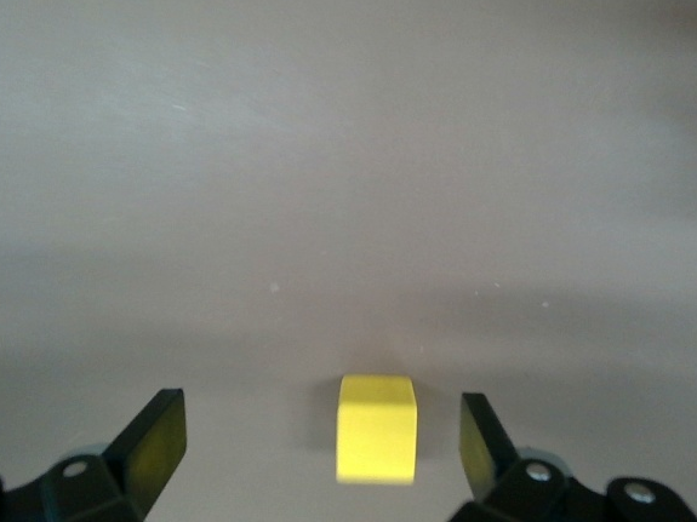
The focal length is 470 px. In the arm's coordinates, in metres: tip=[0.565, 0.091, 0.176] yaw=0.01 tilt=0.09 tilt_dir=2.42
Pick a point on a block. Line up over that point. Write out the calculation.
Block: pixel (378, 429)
Going straight down, the gripper lands at: (356, 303)
Error right in the image ≈ 0.015 m
Error up in the image ≈ -0.072 m
Image right, in the arm's axes = (cos(yaw), sin(yaw)) = (cos(0.01), sin(0.01)) = (1.000, 0.010)
Image up, in the arm's axes = (-sin(yaw), cos(yaw)) = (-0.010, 1.000)
Move = error right * image right + error up * image up = 0.015 * (1.000, 0.010) + (-0.072) * (-0.010, 1.000) = (0.016, -0.072) m
New position = tip + move = (0.565, 0.091) + (0.016, -0.072) = (0.581, 0.019) m
Distance to move = sqrt(0.016^2 + (-0.072)^2) = 0.074 m
Lined up before moving (within 0.02 m)? 0.074 >= 0.02, so no
